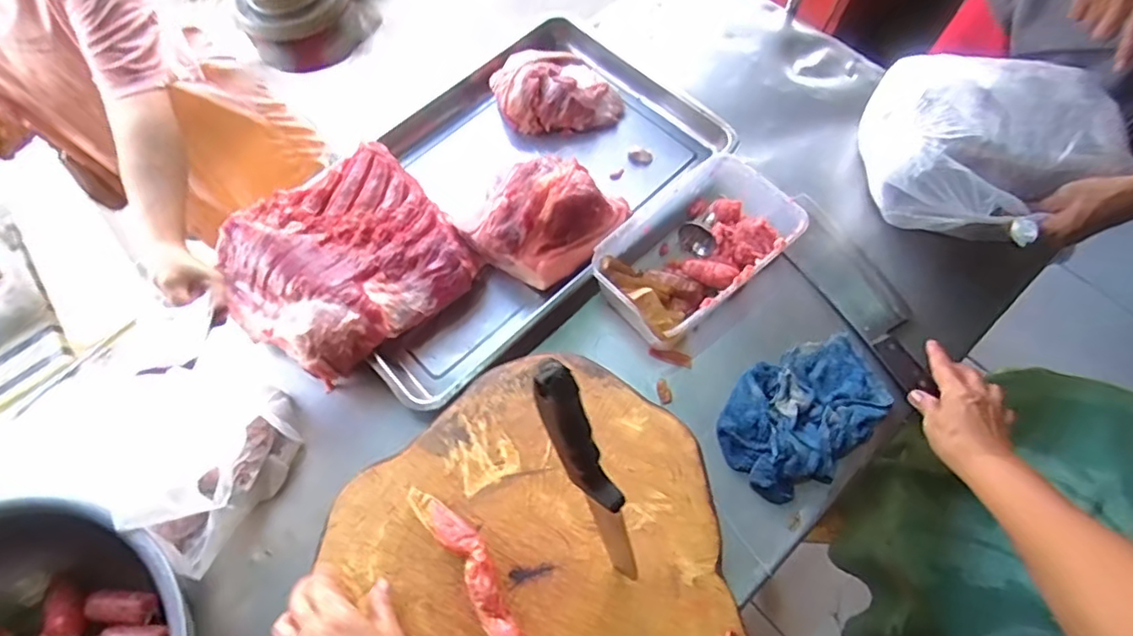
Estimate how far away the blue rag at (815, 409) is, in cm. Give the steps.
Edges: (731, 467), (869, 365)
Physical size ≈ 20.5 cm
Size in pixels = √((869 - 731)² + (467 - 365)²) = 172 px
Focal length ≈ 590 px
Distance = focal length · physical size / size in pixels = 590 · 20.5 / 172 = 70.3 cm
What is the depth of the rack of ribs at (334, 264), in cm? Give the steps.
Edges: (242, 329), (428, 197)
Physical size ≈ 29.7 cm
Size in pixels = √((428 - 242)² + (329 - 197)²) = 228 px
Distance = focal length · physical size / size in pixels = 590 · 29.7 / 228 = 76.9 cm
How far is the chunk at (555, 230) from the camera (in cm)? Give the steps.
Edges: (587, 169), (502, 270)
Physical size ≈ 17.6 cm
Size in pixels = √((587 - 502)² + (270 - 169)²) = 132 px
Distance = focal length · physical size / size in pixels = 590 · 17.6 / 132 = 78.7 cm
